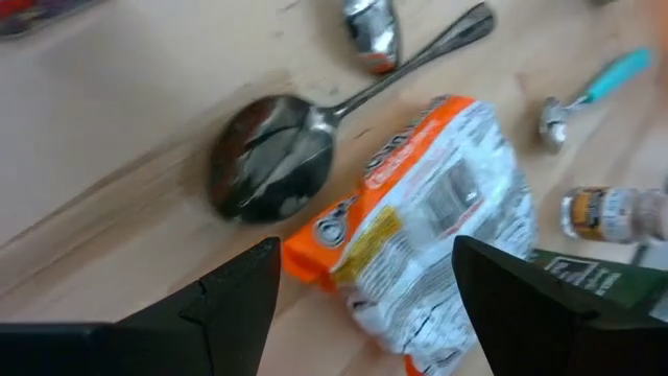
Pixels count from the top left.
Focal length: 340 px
Image-frame direction for moving the ramen packet near (442, 189) into line with the gripper: left or right?

Left.

Does the straight-line distance between the gripper's fingertips and the large spoon near (272, 156) exceed 33 millimetres?

Yes.

